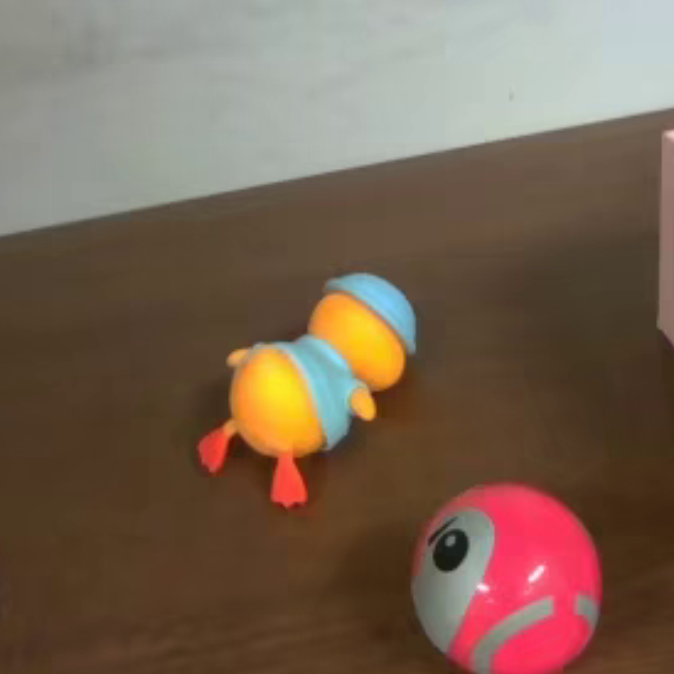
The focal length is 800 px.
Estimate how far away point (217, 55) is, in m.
0.58
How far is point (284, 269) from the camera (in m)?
0.51
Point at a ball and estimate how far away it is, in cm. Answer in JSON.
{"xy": [505, 576], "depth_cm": 22.5}
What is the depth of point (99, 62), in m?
0.58
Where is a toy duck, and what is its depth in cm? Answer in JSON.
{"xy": [303, 382], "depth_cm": 33.6}
